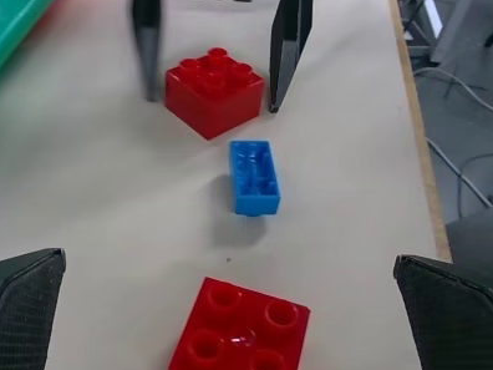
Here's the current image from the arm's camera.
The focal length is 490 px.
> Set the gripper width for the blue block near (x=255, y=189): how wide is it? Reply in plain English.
1.6 cm
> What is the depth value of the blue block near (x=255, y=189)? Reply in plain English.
The depth is 17.8 cm.
